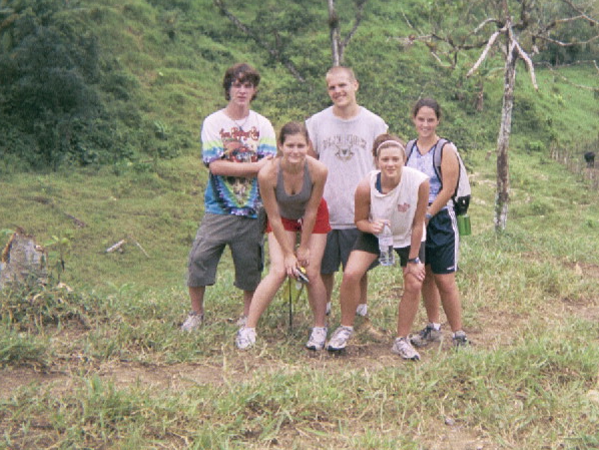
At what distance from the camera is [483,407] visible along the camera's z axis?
158 inches

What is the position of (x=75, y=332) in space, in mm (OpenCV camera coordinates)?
(-1343, 643, 4999)

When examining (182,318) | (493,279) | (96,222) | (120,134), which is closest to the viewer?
(182,318)

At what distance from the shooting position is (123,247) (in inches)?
596

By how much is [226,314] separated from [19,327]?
4.39 feet

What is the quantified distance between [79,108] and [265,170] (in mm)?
15020

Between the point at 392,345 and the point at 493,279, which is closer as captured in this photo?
the point at 392,345

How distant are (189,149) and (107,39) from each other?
4593 mm

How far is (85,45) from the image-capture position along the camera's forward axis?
768 inches

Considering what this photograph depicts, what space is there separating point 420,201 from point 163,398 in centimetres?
177

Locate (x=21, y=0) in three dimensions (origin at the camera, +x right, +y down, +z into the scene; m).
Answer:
(-6.76, -5.46, 20.14)

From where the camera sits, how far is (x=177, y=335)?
4839 mm

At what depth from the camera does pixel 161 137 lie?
66.0 feet

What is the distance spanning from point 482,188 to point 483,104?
21.4ft

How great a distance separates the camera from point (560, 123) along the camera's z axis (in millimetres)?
27771

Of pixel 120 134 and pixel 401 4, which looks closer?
pixel 120 134

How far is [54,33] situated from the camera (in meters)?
18.3

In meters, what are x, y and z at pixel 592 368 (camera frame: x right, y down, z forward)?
(1.59, 0.78, 4.43)

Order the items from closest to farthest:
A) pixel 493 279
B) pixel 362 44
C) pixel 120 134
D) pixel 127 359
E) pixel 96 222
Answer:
pixel 127 359, pixel 493 279, pixel 96 222, pixel 120 134, pixel 362 44

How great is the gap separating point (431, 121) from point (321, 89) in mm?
12221

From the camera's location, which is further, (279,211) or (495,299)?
(495,299)

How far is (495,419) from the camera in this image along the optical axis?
3919mm

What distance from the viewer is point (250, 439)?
3706mm
